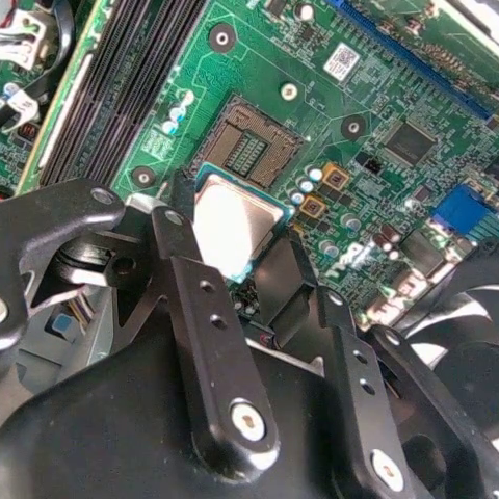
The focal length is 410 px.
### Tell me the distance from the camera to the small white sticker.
185 mm or so.

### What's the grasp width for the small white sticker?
I'd say 13 mm.

